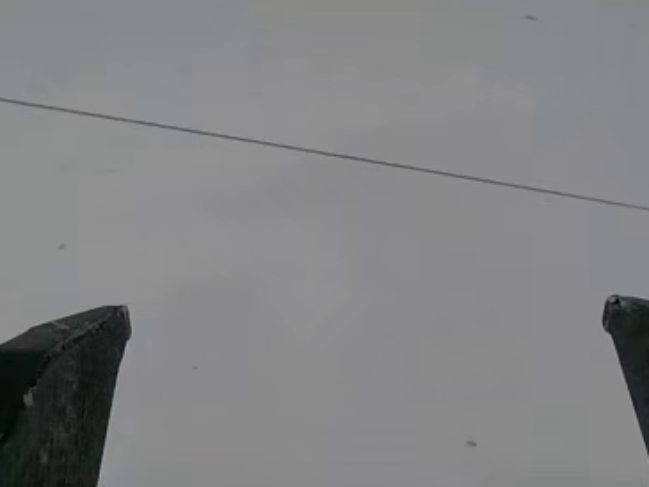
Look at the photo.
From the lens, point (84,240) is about 0.228 metres away.
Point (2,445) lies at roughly 0.063 metres from the camera.
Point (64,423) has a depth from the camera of 0.077 metres.
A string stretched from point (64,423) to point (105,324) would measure 0.019 metres.
